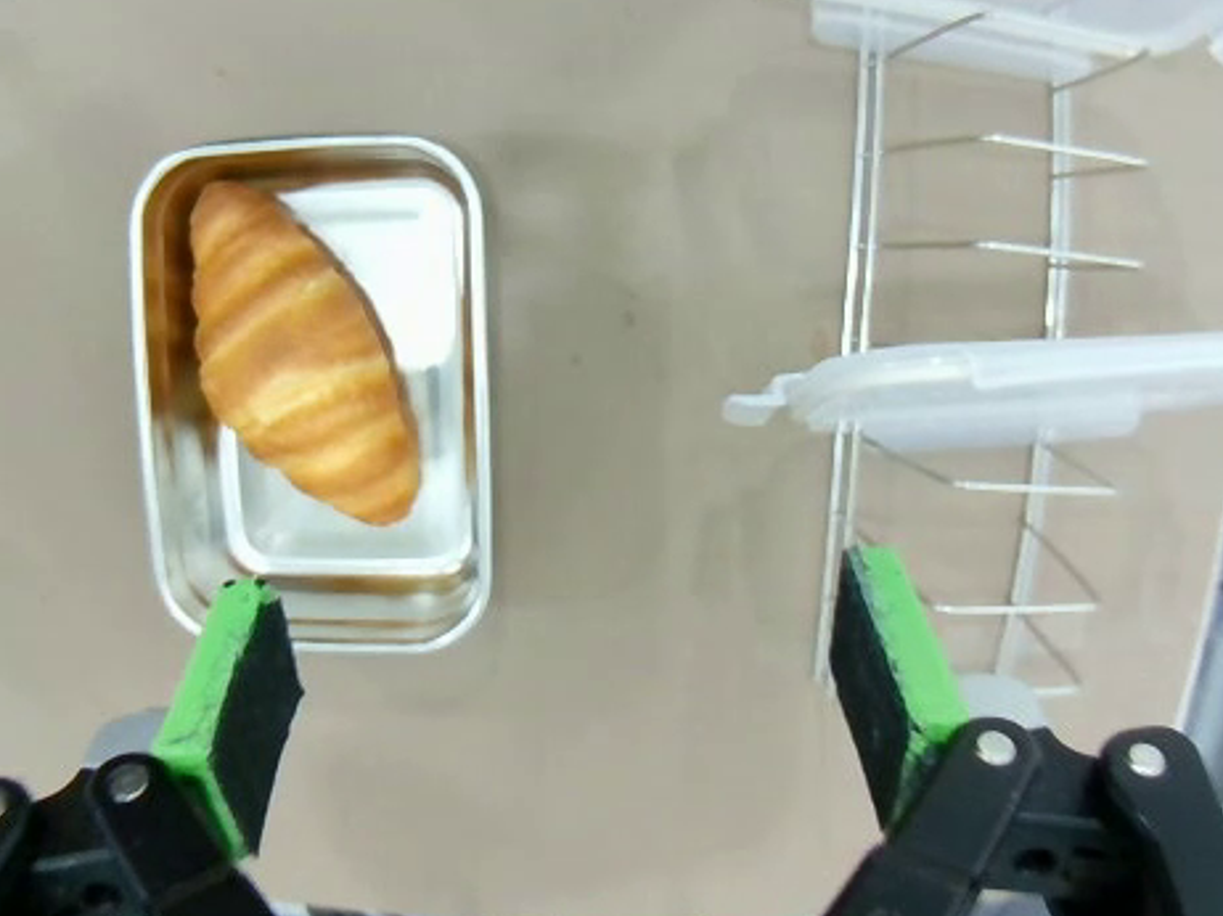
**Is the width of the golden croissant above 38 millimeters? Return JSON.**
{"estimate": true}

**What is the real-world size of the golden croissant at its longest (mm)? Return JSON.**
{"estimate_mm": 131}

**Need the closer of the golden croissant and the lid at 1078,387 to the camera. Return JSON.**
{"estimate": "lid"}

**The golden croissant at 295,356 is how far from the rack at 1054,475 (mm)? Return JSON.**
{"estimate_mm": 322}

